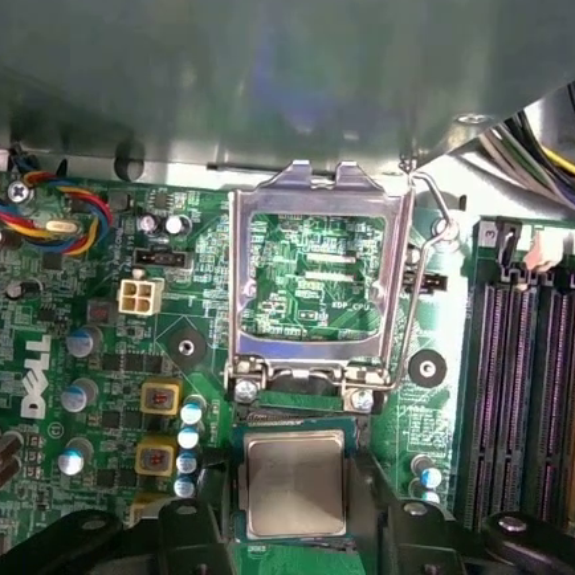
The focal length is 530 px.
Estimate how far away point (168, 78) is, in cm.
8.7
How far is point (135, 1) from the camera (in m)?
0.061
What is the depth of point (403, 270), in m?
0.155
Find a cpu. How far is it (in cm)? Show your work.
Pixel: (297, 486)
Endpoints: (292, 431), (294, 537)
Span in the image = √((294 - 292)² + (537 - 431)²) = 106 px
Real span ≈ 3.1 cm
Depth = focal length × real span / span in the image = 530 × 3.1 / 106 = 15.5 cm
